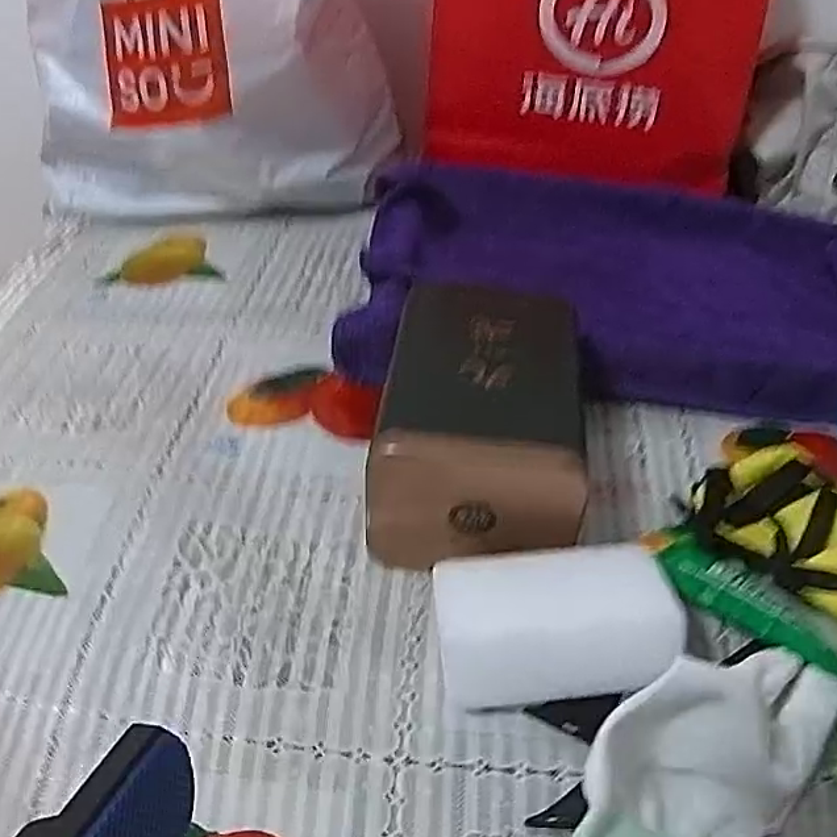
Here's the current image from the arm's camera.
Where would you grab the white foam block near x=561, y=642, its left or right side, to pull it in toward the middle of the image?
left
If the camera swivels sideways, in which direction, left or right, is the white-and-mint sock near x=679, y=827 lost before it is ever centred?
left
